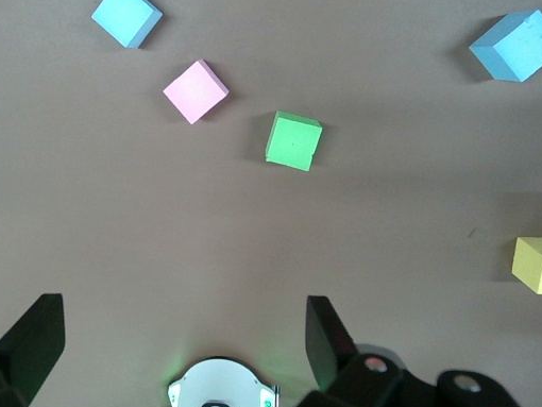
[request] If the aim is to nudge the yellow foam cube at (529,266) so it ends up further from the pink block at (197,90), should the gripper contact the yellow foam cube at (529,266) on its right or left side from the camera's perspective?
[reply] Left
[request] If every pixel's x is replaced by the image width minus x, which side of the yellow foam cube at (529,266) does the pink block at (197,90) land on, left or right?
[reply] Right
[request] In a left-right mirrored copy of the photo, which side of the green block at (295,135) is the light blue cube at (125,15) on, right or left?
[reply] Right
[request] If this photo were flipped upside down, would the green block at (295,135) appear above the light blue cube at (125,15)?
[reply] Yes
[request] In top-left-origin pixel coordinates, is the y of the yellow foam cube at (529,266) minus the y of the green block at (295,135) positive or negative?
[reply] Positive
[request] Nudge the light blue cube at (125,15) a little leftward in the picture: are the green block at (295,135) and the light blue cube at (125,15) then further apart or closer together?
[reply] Further apart
